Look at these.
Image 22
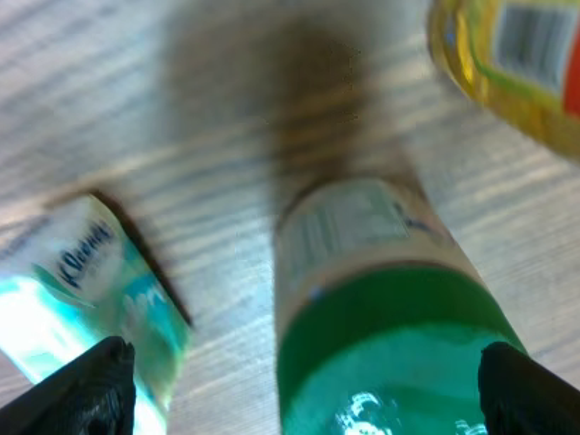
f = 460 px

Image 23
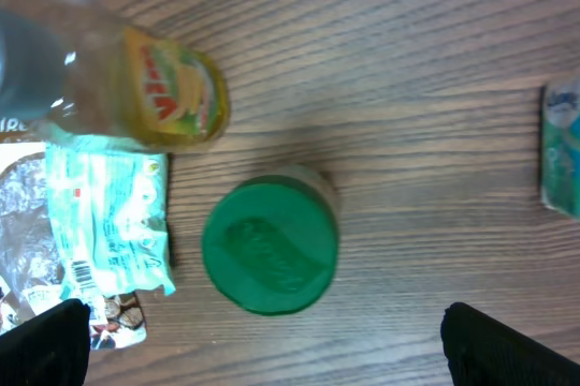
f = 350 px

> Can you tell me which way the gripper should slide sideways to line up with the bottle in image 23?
left
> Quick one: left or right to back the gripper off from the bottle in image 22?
left
